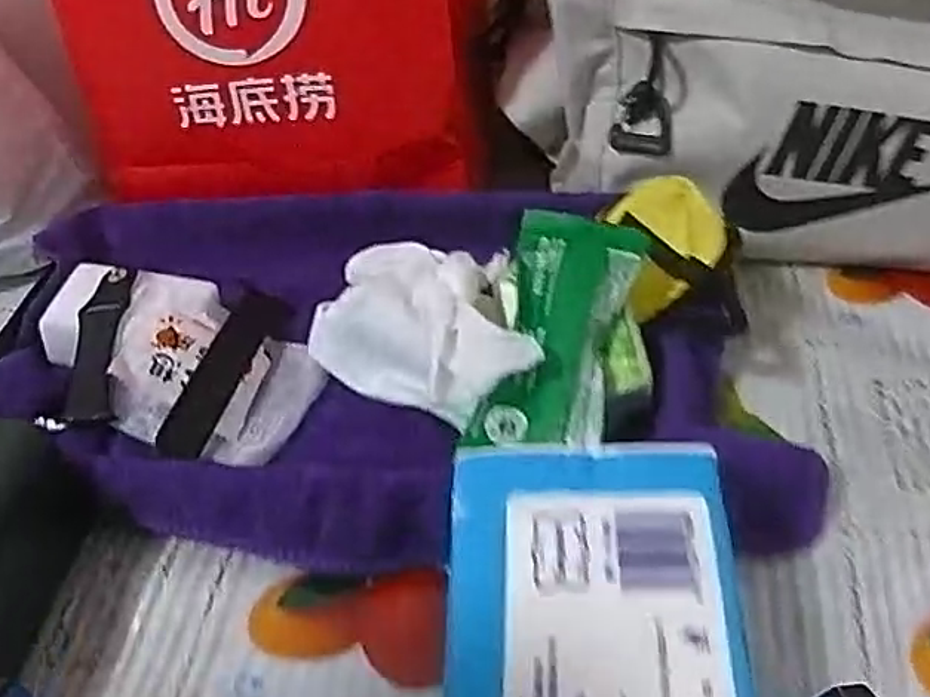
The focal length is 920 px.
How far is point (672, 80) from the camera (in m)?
0.43
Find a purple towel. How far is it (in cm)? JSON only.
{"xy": [358, 494], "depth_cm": 33.2}
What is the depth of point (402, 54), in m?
0.44
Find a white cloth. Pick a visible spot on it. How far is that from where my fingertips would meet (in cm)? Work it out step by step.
Where the fingertips would meet: at (429, 680), depth ≈ 12.9 cm
White cloth: at (407, 334), depth ≈ 39.6 cm
Forward = object depth − fingertip depth = 39.6 − 12.9 = 26.7 cm
Right of the fingertips ≈ -0.8 cm
Down from the fingertips ≈ -7.8 cm
Distance = √(forward² + right² + down²) = √(26.7² + (-0.8)² + (-7.8)²) = 27.8 cm
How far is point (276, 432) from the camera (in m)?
0.40
